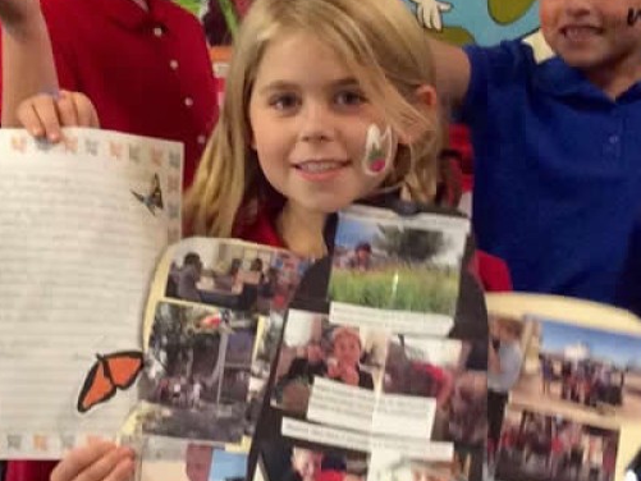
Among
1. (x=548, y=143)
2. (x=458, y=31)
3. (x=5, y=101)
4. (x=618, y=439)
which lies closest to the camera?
(x=618, y=439)

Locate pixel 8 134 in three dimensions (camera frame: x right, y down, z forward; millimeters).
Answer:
(-280, -95, 1004)

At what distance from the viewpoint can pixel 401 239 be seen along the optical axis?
0.97 m

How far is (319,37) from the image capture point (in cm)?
105

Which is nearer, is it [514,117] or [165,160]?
[165,160]

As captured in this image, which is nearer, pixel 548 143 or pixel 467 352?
pixel 467 352

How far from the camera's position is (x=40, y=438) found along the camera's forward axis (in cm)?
100

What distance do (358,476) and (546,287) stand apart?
1.68 ft

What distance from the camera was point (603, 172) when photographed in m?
1.31

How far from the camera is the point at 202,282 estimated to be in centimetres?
101

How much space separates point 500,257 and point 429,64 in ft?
1.15

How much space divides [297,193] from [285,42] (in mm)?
145

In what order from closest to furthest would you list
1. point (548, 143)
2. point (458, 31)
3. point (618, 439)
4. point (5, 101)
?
point (618, 439)
point (5, 101)
point (548, 143)
point (458, 31)

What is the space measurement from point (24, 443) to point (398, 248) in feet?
1.22

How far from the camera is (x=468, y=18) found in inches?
73.4

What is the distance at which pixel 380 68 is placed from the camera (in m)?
1.05

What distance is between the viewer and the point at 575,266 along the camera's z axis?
1.32 m

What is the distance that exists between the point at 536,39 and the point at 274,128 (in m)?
0.97

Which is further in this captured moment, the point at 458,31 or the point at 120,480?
the point at 458,31

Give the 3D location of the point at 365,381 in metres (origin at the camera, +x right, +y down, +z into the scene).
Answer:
(0.04, 0.12, 0.94)

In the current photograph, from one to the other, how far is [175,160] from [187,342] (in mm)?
178

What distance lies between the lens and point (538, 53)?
1876 mm

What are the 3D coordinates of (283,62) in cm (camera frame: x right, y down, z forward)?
(-3, -17, 105)
